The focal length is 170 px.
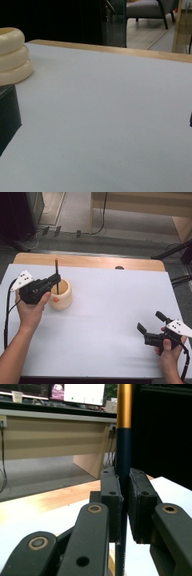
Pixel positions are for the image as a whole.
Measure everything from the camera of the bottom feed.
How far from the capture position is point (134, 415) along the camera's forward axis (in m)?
1.41

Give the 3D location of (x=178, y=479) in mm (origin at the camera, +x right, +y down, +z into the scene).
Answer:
(595, -3, 1215)

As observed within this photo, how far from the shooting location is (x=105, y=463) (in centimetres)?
199.0

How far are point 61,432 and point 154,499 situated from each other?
5.211 ft

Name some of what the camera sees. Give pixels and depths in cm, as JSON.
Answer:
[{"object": "pencil", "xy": [124, 444], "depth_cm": 9.8}]

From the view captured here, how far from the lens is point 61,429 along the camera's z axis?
61.34 inches

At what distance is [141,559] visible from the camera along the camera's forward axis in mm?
282

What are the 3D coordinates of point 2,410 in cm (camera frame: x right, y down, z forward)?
(-65.5, -48.4, 122.7)

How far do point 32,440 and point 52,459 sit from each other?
998mm

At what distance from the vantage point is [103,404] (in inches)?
80.98

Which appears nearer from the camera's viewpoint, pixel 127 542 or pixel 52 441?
pixel 127 542

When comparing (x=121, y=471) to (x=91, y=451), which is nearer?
(x=121, y=471)

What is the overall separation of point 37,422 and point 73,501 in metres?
1.17

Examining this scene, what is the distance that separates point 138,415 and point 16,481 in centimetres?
133.5

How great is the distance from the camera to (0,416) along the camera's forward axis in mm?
1240

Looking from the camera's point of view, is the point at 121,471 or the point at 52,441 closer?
the point at 121,471

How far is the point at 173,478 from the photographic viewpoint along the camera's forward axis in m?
1.24

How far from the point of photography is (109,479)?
0.312ft
